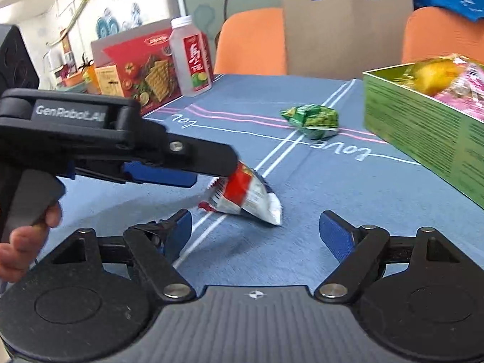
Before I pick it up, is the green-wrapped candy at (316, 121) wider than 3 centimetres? yes
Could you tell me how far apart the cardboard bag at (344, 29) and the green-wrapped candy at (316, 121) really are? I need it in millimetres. roughly 572 millimetres
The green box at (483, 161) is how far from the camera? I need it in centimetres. roughly 15 centimetres
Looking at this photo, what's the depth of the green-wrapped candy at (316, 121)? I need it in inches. roughly 11 inches
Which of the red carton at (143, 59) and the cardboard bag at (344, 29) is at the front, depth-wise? the red carton
